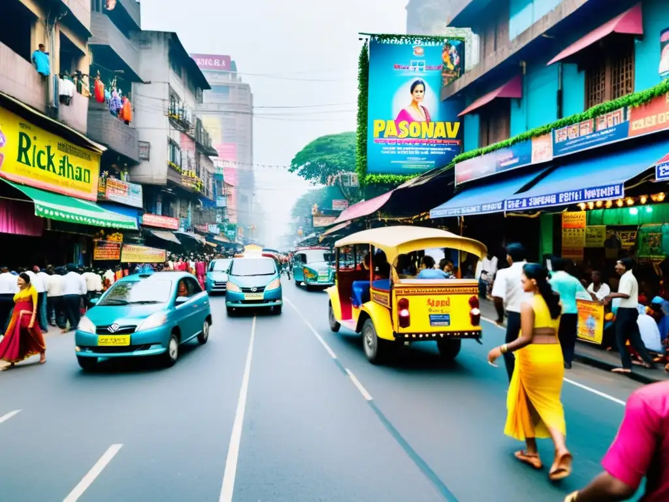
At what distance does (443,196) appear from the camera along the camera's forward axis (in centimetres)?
2173

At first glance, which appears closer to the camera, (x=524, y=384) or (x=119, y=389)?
(x=524, y=384)

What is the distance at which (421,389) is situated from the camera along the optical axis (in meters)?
6.59

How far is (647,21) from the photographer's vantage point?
11.2 m

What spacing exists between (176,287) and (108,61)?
21843 mm

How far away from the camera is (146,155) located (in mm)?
27500

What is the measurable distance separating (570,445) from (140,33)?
34.8m

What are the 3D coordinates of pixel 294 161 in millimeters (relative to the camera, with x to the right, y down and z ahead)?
(-4485, -10028, 51844)

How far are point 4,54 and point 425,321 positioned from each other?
45.0ft

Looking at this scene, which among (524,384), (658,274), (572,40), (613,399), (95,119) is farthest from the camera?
(95,119)

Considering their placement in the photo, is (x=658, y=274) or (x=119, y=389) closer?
(x=119, y=389)

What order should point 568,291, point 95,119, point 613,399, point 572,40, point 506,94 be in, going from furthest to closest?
point 95,119
point 506,94
point 572,40
point 568,291
point 613,399

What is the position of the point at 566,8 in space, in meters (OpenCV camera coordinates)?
(6.61, -6.92, 13.25)

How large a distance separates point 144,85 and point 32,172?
1902 cm

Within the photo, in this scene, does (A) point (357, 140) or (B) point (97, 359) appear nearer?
(B) point (97, 359)

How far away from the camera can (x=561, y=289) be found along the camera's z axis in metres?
7.50

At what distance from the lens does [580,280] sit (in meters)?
13.3

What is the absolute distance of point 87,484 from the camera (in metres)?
3.87

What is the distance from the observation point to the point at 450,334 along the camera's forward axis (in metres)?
7.44

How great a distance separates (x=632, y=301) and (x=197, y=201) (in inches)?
1534

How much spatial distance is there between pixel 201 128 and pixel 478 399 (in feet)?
128

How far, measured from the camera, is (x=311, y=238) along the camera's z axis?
2516 inches

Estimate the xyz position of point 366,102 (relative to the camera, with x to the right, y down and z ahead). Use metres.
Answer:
(1.54, -7.07, 22.08)
